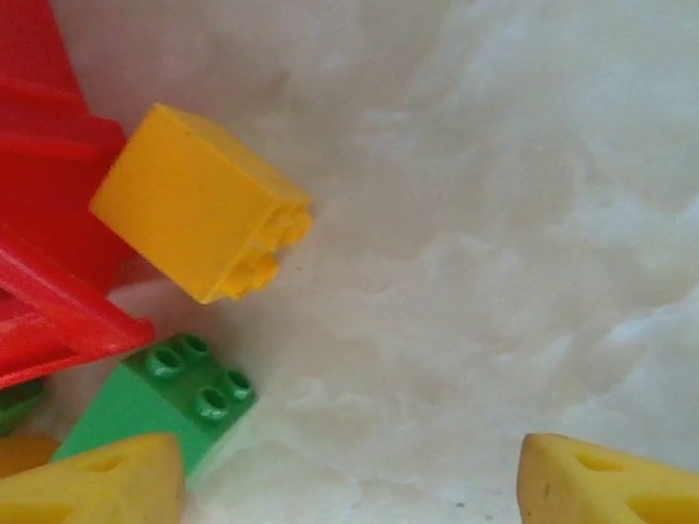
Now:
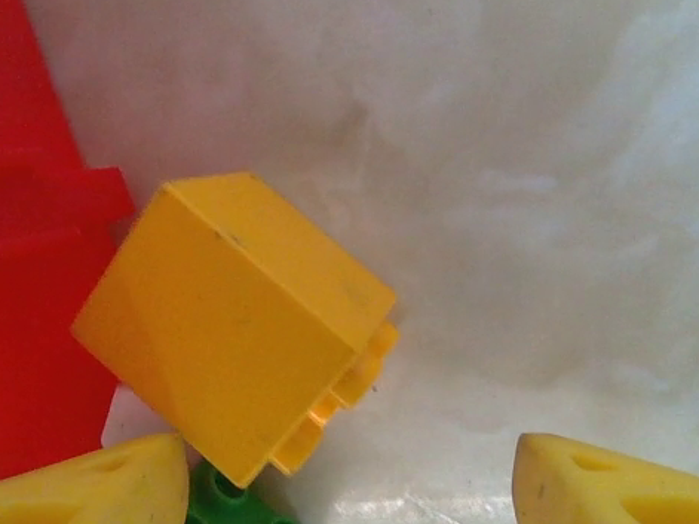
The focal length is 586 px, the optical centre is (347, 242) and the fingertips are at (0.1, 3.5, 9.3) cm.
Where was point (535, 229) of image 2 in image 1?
[399, 145]
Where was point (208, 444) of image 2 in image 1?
[179, 271]
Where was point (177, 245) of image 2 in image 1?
[162, 142]
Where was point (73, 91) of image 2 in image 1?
[84, 71]
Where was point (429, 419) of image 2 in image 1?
[338, 287]
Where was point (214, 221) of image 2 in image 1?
[186, 125]
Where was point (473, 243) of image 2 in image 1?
[360, 158]
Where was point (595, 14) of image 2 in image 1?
[428, 6]
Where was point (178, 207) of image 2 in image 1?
[163, 117]
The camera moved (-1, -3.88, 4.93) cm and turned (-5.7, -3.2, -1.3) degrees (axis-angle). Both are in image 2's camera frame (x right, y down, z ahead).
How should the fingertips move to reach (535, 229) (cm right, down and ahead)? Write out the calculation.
Same point in image 1: (399, 145)
Lens distortion: small
Corrected for the turn = (399, 145) rotated by (5.7, 3.2, 1.3) degrees = (437, 85)
Disparity in y = 85 − 229 = -144 px
Pixels from centre = 85 − 242 = -157 px
Depth = (focal length × move down − pixels from centre × move ahead) ÷ disparity = (586 × (-3.88) − (-157) × 4.93) ÷ (-144) = (-2273.68 − (-774.01)) ÷ (-144) = -1499.67 ÷ (-144) = 10.4 cm
Right of the camera = (x − centre x) × depth ÷ focal length = (535 − 347) × 10.4 ÷ 586 = 3.3 cm
Down from the camera = (y − centre y) × depth ÷ focal length = (229 − 242) × 10.4 ÷ 586 = -0.2 cm
From the fingertips = (right, down, depth) − fingertips = (3.3, -0.2, 10.4) − (0.1, 3.5, 9.3) = (3.2, -3.7, 1.1) cm
Is that point where the fingertips would close? no
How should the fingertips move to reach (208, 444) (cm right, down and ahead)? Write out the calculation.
Same point in image 1: (179, 271)
Lens distortion: small
Corrected for the turn = (179, 271) rotated by (5.7, 3.2, 1.3) degrees = (214, 209)
Disparity in y = 209 − 444 = -235 px
Pixels from centre = 209 − 242 = -33 px
Depth = (focal length × move down − pixels from centre × move ahead) ÷ disparity = (586 × (-3.88) − (-33) × 4.93) ÷ (-235) = (-2273.68 − (-162.69)) ÷ (-235) = -2110.99 ÷ (-235) = 9.0 cm
Right of the camera = (x − centre x) × depth ÷ focal length = (208 − 347) × 9.0 ÷ 586 = -2.1 cm
Down from the camera = (y − centre y) × depth ÷ focal length = (444 − 242) × 9.0 ÷ 586 = 3.1 cm
From the fingertips = (right, down, depth) − fingertips = (-2.1, 3.1, 9.0) − (0.1, 3.5, 9.3) = (-2.2, -0.4, -0.3) cm
Is that point where the fingertips would close? maybe
